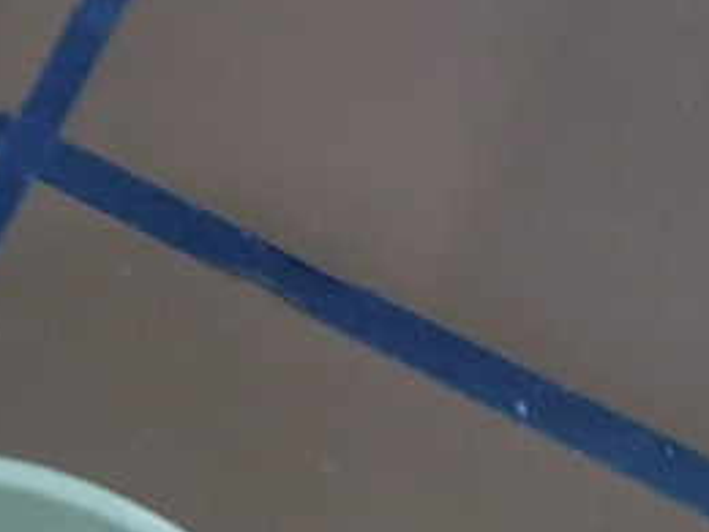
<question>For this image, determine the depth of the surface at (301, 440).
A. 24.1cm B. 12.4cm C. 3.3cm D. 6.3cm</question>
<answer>A. 24.1cm</answer>
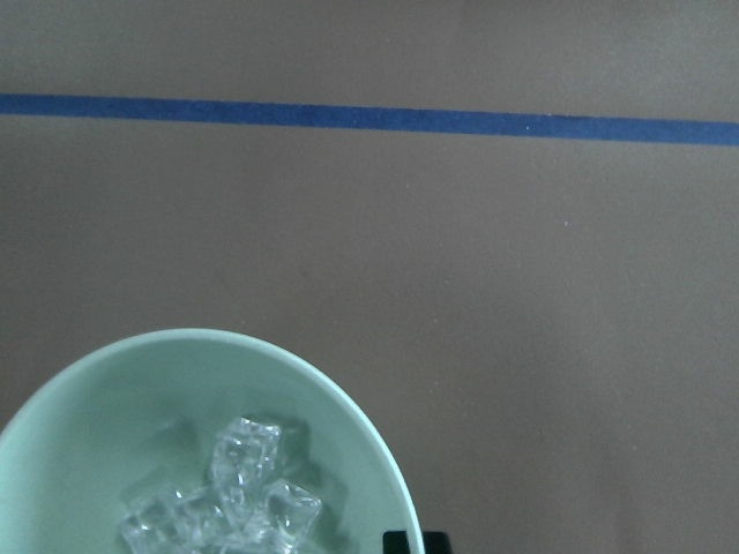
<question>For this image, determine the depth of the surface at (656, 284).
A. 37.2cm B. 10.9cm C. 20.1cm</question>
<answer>C. 20.1cm</answer>
